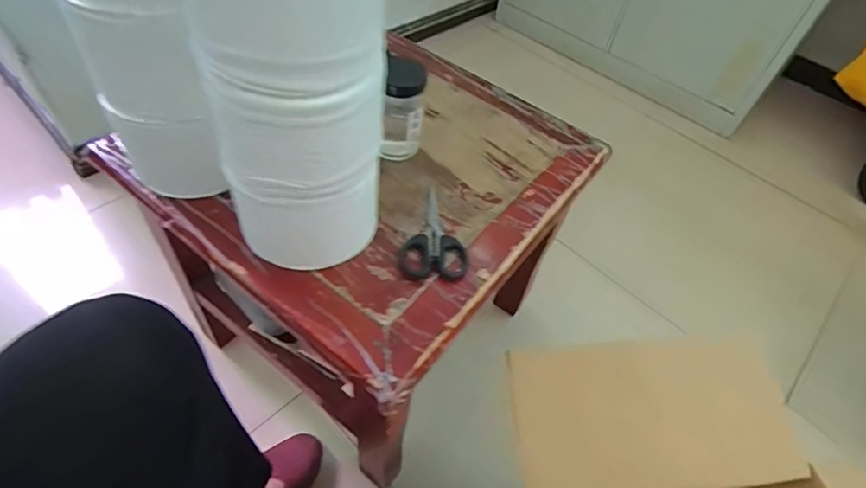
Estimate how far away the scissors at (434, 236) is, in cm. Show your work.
Edge pixels: (431, 187), (431, 273)
Actual size parallel to the image plane ≈ 8.9 cm
Size in the image = 273 - 187 = 86 px
Focal length ≈ 480 px
Distance from the camera = focal length · actual size / size in the image = 480 · 8.9 / 86 = 49.7 cm
